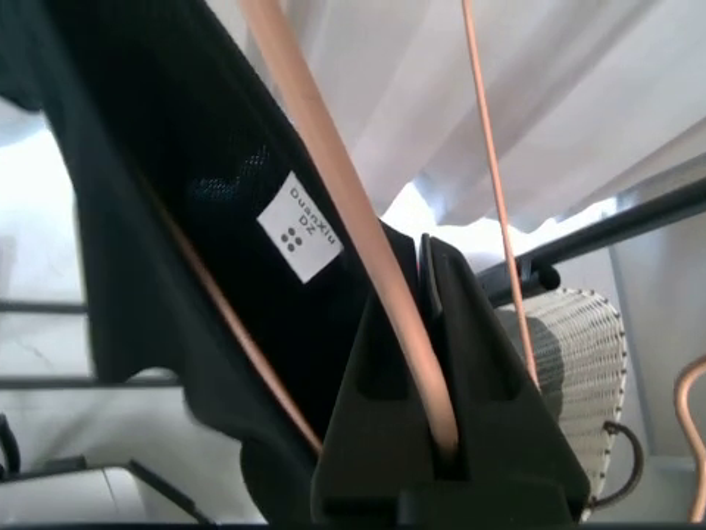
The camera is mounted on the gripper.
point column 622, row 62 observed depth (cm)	69
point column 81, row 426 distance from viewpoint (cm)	93
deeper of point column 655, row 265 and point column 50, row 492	point column 655, row 265
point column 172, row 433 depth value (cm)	97
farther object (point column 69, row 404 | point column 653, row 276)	point column 653, row 276
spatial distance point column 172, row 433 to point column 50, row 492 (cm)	28
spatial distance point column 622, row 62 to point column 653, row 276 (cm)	89
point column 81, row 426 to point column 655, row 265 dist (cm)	151
